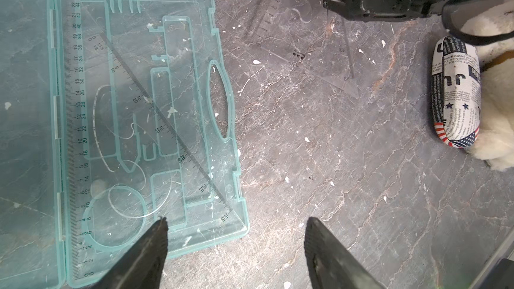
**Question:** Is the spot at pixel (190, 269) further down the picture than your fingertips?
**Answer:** yes

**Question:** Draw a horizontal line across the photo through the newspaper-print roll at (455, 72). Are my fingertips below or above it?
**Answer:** below

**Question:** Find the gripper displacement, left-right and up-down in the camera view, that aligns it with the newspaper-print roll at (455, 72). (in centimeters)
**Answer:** right: 29.9 and up: 2.1

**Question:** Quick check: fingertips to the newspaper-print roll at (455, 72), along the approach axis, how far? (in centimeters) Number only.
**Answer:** 20.7

